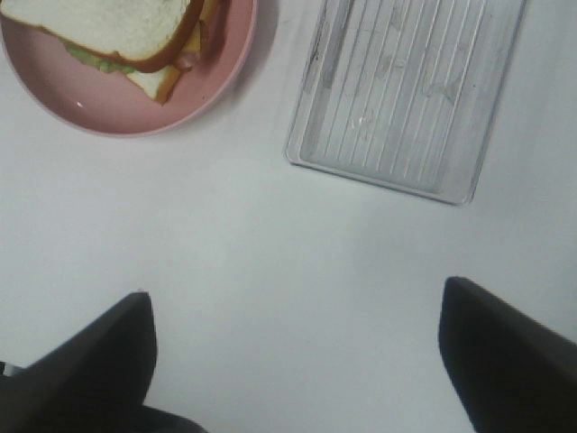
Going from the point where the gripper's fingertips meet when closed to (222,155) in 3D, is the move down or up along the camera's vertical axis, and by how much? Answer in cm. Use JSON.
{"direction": "up", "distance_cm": 6.7}

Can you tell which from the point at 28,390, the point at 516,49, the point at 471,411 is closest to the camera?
the point at 28,390

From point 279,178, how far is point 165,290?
0.428ft

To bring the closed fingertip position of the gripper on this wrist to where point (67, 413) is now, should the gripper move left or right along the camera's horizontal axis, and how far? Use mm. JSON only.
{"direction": "left", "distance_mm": 37}

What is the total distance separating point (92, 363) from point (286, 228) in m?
0.27

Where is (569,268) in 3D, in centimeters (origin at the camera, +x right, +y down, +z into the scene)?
(20.7, 5.0, 33.7)

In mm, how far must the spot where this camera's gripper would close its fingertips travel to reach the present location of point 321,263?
236

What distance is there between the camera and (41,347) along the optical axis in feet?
1.25

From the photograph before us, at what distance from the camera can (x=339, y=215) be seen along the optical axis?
13.88 inches

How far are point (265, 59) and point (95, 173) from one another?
0.548ft

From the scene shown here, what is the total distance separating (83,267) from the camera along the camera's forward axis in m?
0.38

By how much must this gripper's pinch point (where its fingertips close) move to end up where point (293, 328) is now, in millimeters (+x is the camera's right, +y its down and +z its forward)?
(4, 71, 237)

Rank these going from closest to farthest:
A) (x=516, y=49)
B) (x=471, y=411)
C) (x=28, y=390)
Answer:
(x=28, y=390), (x=471, y=411), (x=516, y=49)

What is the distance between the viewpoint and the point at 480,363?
98 mm

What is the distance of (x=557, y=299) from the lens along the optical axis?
1.108ft

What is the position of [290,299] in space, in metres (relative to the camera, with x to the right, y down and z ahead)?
(0.002, 0.078, 0.358)

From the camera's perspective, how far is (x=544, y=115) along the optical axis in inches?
13.21

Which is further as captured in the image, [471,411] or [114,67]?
[114,67]

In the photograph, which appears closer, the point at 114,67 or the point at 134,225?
the point at 114,67

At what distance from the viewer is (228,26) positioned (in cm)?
34.9

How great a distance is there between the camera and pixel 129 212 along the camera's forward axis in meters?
0.37

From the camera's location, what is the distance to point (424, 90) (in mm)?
342

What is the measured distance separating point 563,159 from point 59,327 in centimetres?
41.8

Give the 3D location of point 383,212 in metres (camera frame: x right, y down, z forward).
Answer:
(0.073, 0.010, 0.349)

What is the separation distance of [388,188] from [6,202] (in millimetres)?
315

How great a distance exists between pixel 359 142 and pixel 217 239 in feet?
0.45

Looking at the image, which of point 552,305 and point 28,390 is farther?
point 552,305
